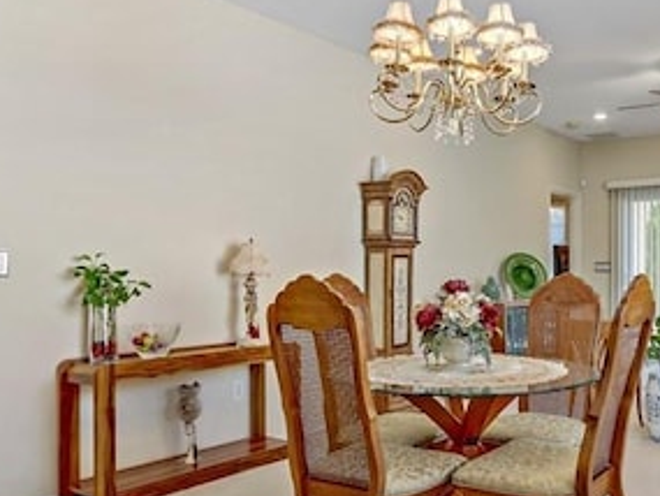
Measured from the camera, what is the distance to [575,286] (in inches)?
140

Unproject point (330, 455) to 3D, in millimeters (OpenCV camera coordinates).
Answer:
(13, 733, 2501)

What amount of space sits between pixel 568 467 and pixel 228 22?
3406 mm

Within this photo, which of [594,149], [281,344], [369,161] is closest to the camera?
[281,344]

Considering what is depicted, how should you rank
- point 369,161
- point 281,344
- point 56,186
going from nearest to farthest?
point 281,344, point 56,186, point 369,161

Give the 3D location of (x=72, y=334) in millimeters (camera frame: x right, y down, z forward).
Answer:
(-1235, 444, 3860)

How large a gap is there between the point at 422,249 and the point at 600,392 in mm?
3720

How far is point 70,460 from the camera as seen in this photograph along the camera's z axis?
376 centimetres

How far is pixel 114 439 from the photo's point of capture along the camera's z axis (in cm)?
363

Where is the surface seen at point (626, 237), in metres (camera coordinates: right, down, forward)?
(3.48, -0.13, 7.75)

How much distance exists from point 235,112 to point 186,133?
1.27 feet

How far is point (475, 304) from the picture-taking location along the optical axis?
2.94 metres

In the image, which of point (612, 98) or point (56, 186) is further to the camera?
point (612, 98)

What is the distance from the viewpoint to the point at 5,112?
12.1ft

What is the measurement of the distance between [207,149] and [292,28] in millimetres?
1120

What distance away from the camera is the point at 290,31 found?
492cm

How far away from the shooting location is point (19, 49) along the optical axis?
12.2 ft

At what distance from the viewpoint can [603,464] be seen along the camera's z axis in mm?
2318

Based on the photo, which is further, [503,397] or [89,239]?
[89,239]

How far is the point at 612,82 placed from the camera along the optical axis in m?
5.53

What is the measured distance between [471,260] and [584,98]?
1.80 meters

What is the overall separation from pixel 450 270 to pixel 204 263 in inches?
98.3

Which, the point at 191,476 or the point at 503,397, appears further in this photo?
the point at 191,476
